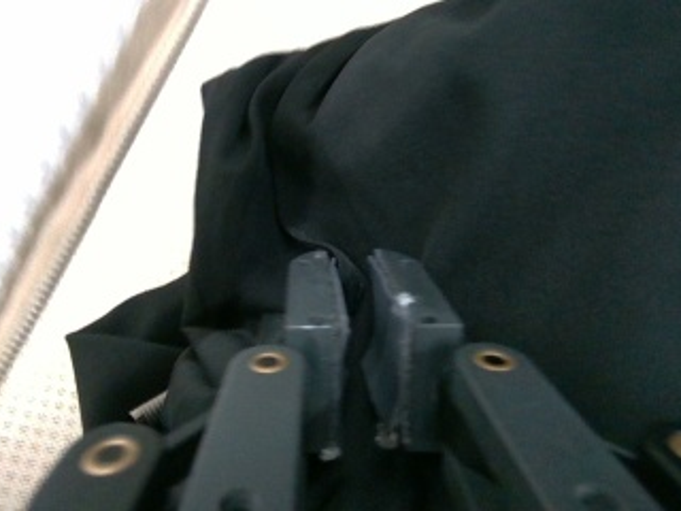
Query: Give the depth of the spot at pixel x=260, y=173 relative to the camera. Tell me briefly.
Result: Somewhere near 10.6 centimetres.
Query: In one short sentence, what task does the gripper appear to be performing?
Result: The gripper appears to be grasping or handling a piece of dark fabric.
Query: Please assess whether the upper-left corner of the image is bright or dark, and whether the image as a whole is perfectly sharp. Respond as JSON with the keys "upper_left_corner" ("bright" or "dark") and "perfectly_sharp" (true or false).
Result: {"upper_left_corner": "bright", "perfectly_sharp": false}
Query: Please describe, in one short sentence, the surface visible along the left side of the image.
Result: The surface is white or cream-coloured, with a textured, dotted pattern visible towards the lower left.
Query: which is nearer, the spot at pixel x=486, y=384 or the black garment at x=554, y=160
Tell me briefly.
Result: That would be the spot at pixel x=486, y=384.
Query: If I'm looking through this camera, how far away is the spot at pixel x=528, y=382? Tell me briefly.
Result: Roughly 6.2 centimetres from the viewpoint.
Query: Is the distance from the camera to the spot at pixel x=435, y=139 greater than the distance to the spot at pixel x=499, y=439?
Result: Yes
